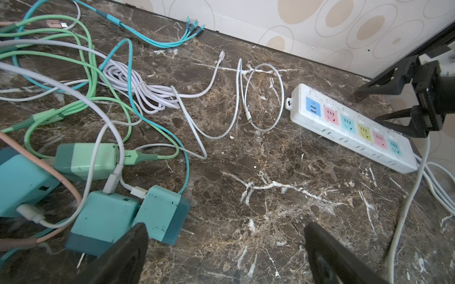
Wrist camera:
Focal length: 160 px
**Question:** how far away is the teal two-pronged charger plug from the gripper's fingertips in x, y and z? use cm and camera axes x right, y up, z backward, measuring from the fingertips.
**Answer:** [-6.1, -1.7, -6.2]

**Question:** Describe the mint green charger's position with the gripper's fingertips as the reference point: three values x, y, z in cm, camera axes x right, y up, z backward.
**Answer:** [-13.0, 3.5, -5.3]

